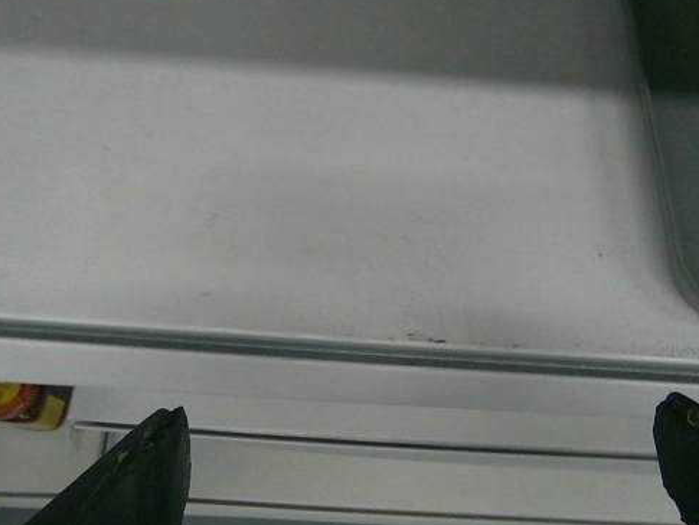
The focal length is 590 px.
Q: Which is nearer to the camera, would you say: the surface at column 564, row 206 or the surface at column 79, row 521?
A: The surface at column 79, row 521.
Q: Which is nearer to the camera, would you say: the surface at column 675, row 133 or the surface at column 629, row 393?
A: The surface at column 629, row 393.
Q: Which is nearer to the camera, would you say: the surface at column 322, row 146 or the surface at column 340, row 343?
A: The surface at column 340, row 343.
